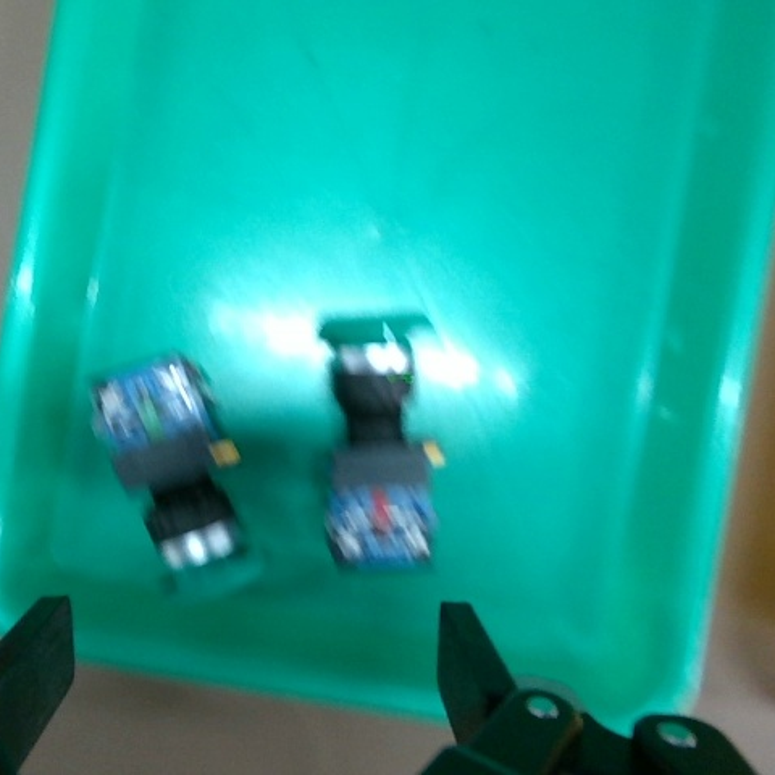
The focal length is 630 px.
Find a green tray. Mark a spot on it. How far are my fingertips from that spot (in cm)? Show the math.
Where the fingertips would meet: at (261, 617), depth ≈ 16.4 cm
Green tray: at (541, 176), depth ≈ 23.3 cm
Ahead = object depth - fingertip depth = 23.3 - 16.4 = 6.9 cm
Right of the fingertips ≈ 10.0 cm
Down from the fingertips ≈ -14.0 cm
Distance = √(ahead² + right² + down²) = √(6.9² + 10.0² + (-14.0)²) = 18.5 cm
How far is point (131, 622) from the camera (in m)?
0.219
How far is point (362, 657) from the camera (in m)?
0.220
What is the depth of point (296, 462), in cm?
23.6
